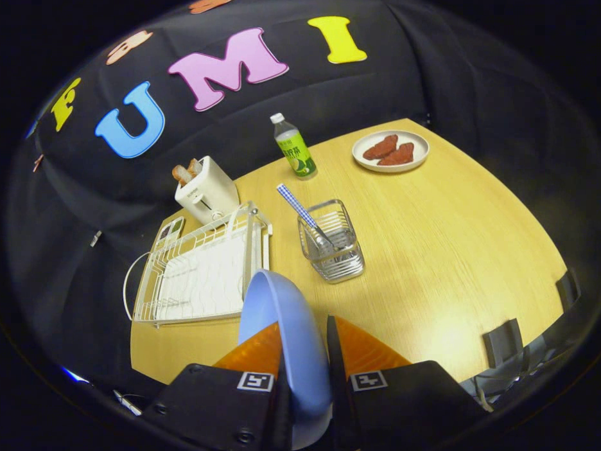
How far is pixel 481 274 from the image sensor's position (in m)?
0.210

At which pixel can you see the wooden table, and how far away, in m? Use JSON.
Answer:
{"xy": [443, 264], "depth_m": 0.258}

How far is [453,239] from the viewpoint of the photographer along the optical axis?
0.886 ft

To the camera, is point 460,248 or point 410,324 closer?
point 410,324

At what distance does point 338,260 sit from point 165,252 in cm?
60.5

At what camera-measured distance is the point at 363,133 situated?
59.1cm

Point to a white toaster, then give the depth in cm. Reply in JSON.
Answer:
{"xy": [208, 188], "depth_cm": 48.4}

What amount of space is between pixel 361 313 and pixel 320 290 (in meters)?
0.083

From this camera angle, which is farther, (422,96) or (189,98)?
(422,96)

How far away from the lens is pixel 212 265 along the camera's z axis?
0.467 meters

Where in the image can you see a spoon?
(298, 209)

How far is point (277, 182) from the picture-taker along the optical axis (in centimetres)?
58.6

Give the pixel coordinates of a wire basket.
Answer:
[332,246]

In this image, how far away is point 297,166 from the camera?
19.66 inches

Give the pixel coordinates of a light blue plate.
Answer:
(283,327)

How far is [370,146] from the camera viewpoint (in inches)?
20.27

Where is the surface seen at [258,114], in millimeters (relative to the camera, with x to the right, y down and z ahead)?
(-149, -436, 613)

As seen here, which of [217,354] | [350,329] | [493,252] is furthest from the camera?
[217,354]

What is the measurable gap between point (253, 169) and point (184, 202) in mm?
345

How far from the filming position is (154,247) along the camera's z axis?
68.4 cm

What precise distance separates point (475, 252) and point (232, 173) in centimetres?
79.8

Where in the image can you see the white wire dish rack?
(200, 273)

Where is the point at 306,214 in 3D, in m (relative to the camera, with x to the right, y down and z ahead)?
(0.009, -0.018, 0.307)
